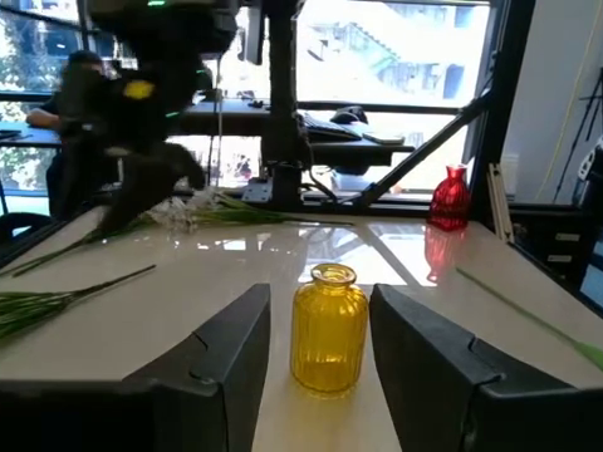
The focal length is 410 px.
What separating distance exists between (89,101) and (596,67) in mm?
4185

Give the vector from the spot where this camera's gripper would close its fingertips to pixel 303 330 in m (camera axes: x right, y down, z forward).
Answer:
(-0.005, 0.066, 0.225)

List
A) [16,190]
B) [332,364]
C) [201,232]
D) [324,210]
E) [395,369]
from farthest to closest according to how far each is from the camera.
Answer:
[16,190]
[324,210]
[201,232]
[332,364]
[395,369]

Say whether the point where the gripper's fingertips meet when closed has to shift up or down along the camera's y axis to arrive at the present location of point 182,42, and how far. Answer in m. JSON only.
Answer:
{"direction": "up", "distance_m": 0.191}

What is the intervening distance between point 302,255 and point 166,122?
0.31 m

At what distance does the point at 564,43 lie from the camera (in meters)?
3.32

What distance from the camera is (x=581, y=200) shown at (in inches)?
33.93

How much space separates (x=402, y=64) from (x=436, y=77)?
0.872 feet

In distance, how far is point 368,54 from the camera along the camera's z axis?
288.0 centimetres

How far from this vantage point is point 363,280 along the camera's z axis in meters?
0.55

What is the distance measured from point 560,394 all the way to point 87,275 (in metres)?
0.57

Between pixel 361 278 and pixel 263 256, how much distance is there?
149 millimetres

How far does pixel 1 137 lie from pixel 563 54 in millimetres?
4049

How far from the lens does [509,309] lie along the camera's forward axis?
19.69 inches

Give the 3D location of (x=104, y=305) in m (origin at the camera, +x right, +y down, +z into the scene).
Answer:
(-0.225, 0.091, 0.454)

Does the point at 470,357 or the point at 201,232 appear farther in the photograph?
the point at 201,232

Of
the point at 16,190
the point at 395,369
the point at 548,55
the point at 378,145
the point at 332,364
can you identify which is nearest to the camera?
the point at 395,369

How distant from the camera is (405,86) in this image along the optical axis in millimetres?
2969

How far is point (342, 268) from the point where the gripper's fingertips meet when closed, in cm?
23.4

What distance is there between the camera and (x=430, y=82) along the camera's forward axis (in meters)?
2.97

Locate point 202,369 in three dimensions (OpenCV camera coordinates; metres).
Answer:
(-0.015, 0.022, 0.060)

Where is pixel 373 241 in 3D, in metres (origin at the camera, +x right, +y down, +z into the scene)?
(0.121, 0.027, 0.693)

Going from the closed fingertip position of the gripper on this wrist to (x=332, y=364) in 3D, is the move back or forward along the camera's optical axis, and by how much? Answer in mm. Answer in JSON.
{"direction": "forward", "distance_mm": 221}

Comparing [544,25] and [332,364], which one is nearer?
[332,364]

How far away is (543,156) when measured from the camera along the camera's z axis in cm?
357.0

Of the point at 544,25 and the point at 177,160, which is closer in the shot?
the point at 177,160

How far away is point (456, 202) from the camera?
0.76 metres
